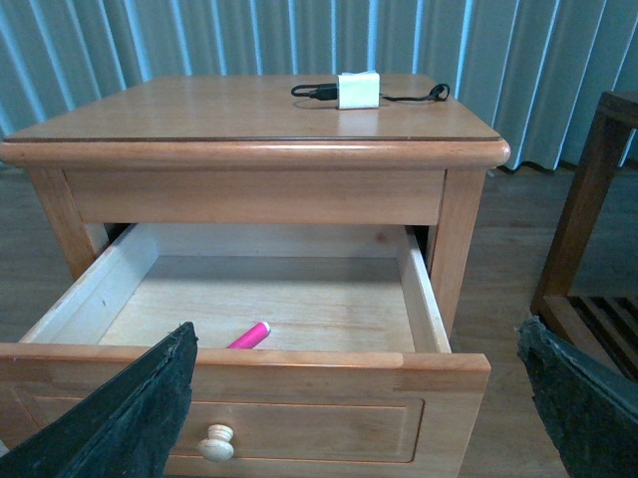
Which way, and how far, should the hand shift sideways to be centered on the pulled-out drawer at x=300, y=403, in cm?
Left: 2.2 centimetres
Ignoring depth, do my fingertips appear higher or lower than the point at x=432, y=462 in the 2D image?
Higher
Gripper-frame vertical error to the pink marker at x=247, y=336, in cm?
Down: 21.6 centimetres
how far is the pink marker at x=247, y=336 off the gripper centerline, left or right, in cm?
Left: 8.3 centimetres
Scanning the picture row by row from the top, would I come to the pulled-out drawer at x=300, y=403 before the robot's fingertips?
No
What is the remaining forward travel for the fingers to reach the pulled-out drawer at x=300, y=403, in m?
0.107 metres
